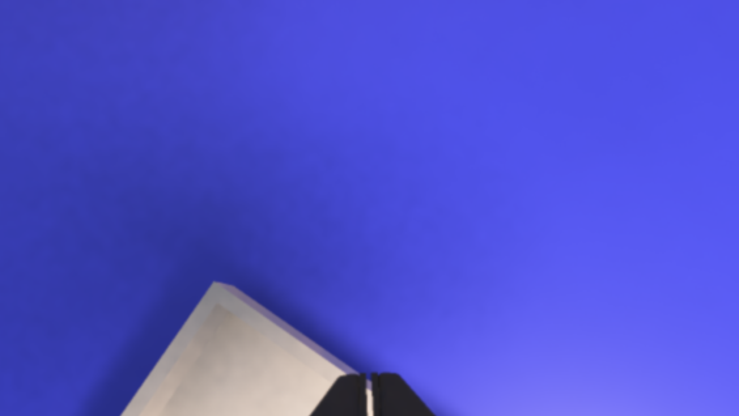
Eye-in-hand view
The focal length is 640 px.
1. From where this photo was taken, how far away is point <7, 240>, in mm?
246
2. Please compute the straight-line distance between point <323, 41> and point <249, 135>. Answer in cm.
4.8
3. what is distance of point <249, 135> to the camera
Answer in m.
0.247
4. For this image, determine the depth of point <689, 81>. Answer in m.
0.240
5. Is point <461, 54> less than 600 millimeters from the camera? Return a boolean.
True
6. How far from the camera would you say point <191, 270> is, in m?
0.239
